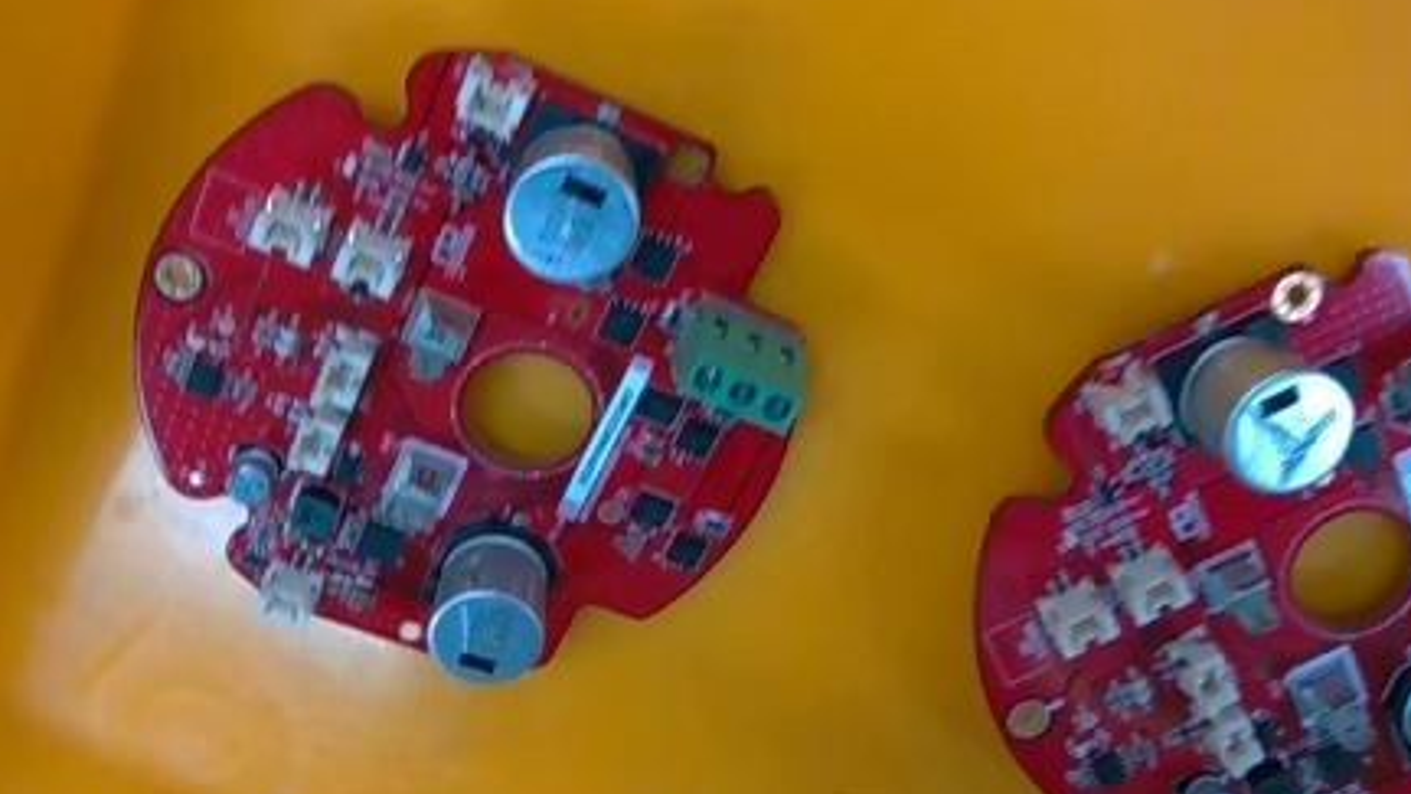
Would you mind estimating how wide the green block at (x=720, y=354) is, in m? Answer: 0.018 meters.
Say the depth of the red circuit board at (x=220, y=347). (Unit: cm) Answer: 17.5 centimeters.
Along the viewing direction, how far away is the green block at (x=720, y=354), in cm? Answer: 16.8 centimeters.
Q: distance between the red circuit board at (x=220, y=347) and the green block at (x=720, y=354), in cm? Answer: 6.9 centimeters.
